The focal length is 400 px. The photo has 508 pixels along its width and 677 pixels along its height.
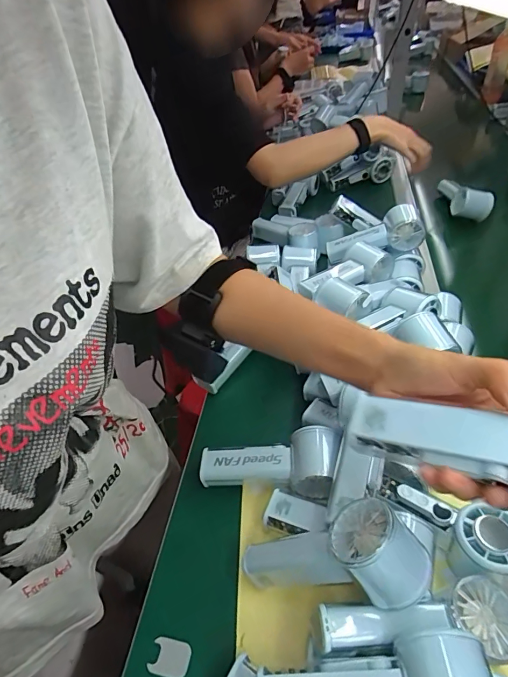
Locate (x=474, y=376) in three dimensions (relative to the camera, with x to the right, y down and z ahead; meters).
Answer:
(0.128, 0.022, 0.233)

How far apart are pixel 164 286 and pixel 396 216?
44.2cm

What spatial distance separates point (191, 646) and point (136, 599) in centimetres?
19.7

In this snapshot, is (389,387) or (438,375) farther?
(389,387)

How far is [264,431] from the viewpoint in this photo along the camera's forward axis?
49.2 centimetres

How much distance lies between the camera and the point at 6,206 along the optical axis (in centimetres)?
18.1

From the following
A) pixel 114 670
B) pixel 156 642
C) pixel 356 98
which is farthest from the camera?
pixel 356 98

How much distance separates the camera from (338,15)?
7.539 ft

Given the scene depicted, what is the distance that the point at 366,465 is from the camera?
36.3 centimetres

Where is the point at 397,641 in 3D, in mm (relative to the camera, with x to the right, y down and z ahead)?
(101, 213, 283)

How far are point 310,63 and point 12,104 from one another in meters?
1.501

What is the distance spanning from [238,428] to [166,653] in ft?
0.743

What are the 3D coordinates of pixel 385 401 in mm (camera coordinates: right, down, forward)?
(85, 41, 261)

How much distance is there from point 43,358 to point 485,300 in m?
1.320

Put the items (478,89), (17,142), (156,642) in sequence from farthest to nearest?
(478,89) > (156,642) > (17,142)

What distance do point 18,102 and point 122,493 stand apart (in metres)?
0.399

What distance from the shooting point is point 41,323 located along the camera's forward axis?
0.620 ft

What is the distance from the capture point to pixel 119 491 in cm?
45.3

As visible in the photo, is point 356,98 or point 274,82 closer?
point 356,98

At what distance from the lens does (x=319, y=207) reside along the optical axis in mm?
909

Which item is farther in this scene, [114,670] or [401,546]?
[114,670]

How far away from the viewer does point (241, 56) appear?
4.067 ft

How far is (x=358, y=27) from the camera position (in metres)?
2.253
